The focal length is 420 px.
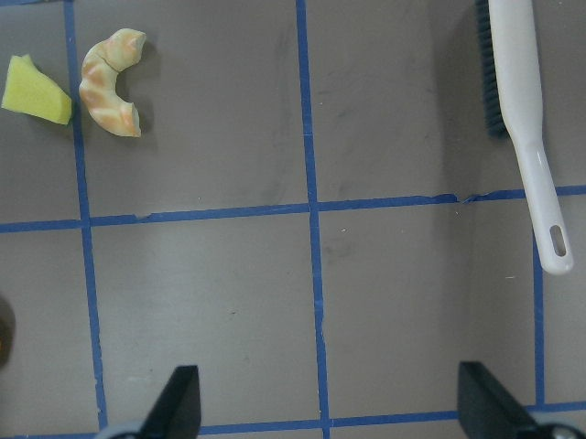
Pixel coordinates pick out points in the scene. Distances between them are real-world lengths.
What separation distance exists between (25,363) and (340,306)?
1.158 ft

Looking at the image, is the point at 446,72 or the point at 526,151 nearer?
the point at 526,151

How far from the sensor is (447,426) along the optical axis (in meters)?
0.47

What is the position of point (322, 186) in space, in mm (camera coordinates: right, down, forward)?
(26, -33, 451)

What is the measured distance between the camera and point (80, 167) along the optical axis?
45.1cm

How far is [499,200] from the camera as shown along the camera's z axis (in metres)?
0.45

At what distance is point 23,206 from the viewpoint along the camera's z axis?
1.487 feet

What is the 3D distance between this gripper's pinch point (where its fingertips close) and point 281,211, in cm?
30.2

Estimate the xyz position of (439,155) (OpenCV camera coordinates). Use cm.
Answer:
(15.0, -6.6, 45.0)

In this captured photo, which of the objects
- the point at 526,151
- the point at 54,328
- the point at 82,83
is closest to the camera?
the point at 526,151

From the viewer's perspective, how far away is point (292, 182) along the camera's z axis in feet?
1.48

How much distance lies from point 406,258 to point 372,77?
196 millimetres

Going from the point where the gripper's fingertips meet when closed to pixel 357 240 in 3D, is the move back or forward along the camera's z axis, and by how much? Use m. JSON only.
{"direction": "forward", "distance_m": 0.296}

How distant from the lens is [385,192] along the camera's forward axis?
452 mm

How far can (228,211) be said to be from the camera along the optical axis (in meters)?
0.45

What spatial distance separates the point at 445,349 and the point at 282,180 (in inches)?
10.10

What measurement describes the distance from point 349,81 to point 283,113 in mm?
77

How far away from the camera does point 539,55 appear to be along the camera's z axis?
0.44 metres

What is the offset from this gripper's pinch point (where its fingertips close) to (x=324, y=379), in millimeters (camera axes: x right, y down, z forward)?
(18, 119, 306)

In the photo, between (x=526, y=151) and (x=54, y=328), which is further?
(x=54, y=328)

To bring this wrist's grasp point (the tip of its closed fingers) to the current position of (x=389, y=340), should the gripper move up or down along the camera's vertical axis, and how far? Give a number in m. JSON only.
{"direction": "down", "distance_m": 0.076}

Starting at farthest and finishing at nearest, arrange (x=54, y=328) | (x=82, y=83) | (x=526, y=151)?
(x=54, y=328) → (x=82, y=83) → (x=526, y=151)

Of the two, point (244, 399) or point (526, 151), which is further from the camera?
point (244, 399)

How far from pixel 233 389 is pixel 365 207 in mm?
247

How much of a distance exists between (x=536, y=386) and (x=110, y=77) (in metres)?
0.56

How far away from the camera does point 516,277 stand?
1.503 ft

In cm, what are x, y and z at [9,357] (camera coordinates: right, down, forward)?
(-31.9, 15.5, 46.4)
